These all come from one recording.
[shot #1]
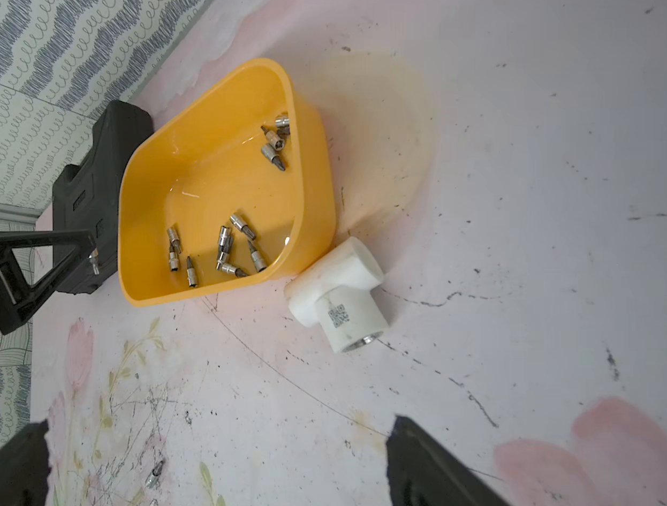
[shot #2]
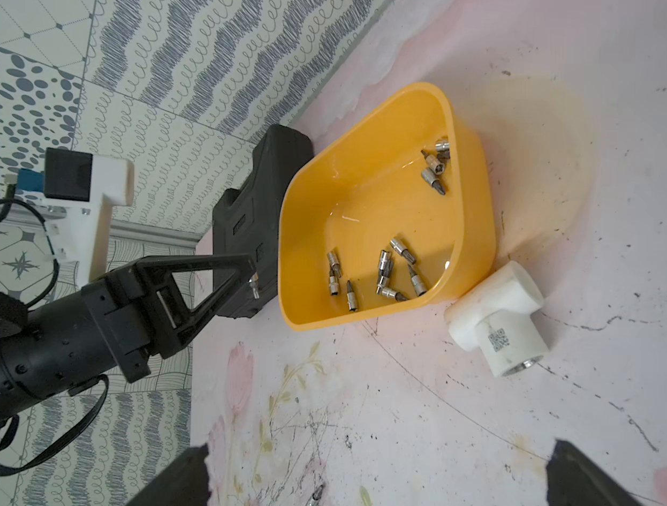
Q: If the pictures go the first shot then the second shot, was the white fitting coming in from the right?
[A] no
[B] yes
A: A
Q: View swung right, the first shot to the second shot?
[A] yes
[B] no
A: B
